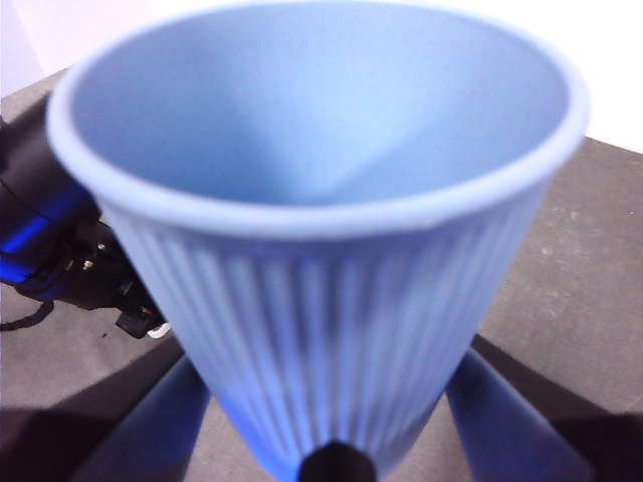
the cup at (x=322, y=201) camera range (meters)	0.122
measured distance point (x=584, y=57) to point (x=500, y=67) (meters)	0.671
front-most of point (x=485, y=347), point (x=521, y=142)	point (x=521, y=142)
